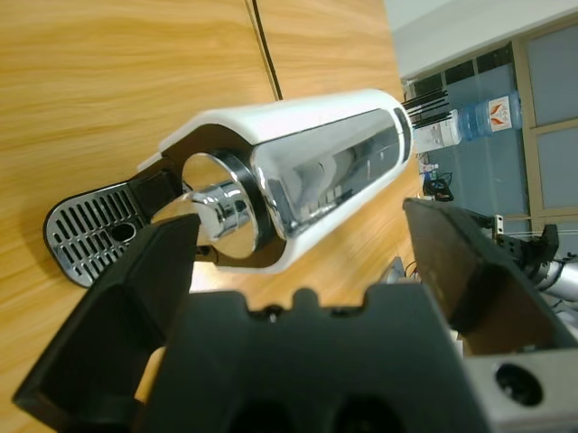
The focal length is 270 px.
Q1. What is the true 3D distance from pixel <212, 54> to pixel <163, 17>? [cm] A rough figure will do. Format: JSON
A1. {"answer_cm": 7}

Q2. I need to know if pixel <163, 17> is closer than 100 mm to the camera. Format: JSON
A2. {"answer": false}

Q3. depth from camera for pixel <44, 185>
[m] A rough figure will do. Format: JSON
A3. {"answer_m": 0.23}

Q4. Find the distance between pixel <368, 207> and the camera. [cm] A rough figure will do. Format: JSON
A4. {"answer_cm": 65}

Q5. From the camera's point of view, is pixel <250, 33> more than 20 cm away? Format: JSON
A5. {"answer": true}

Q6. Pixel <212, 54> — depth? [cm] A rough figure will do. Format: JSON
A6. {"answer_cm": 35}

